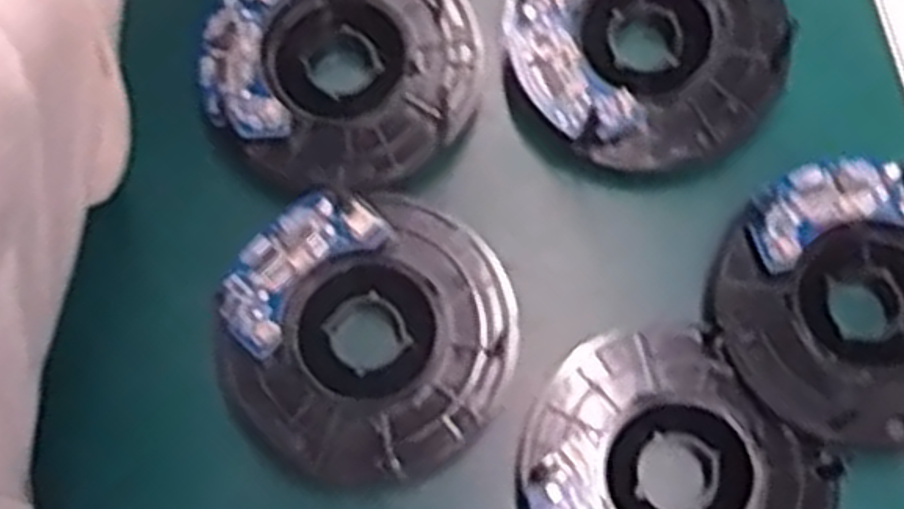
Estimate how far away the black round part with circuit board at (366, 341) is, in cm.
40.2
